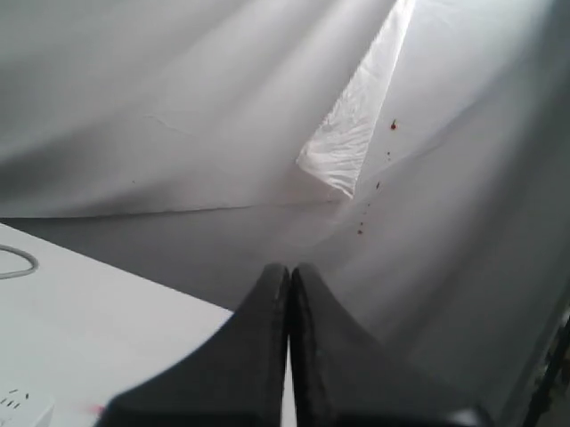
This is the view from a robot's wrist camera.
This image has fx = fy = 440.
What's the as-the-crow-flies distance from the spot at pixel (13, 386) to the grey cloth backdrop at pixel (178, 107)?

~653 millimetres

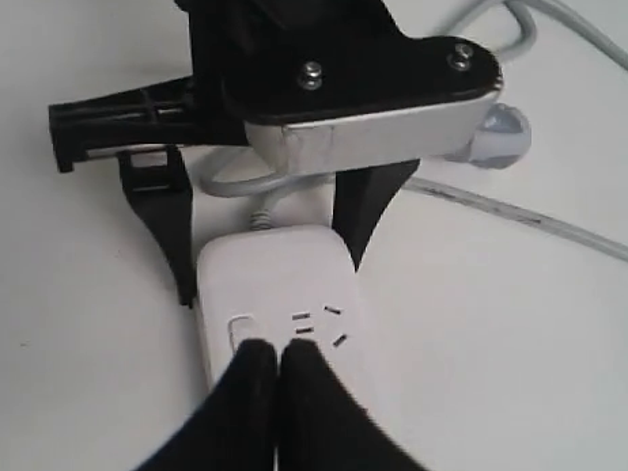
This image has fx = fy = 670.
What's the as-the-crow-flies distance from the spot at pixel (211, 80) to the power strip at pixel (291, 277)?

~99 millimetres

